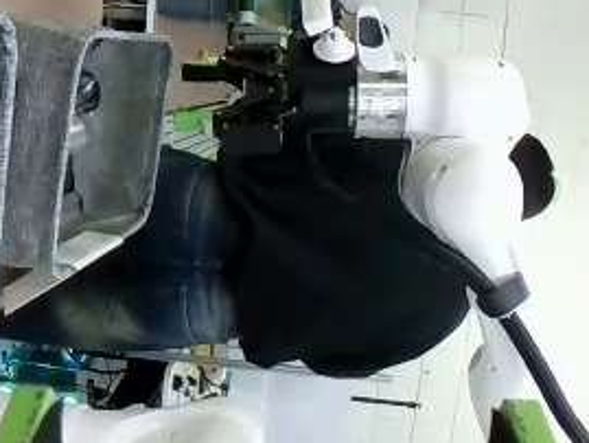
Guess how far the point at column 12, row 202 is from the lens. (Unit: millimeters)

652 millimeters

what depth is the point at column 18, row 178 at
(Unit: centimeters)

64.6 centimeters

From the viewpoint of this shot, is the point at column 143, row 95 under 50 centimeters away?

No

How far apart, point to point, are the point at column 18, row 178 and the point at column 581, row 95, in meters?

3.569 meters

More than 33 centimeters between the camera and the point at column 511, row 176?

Yes

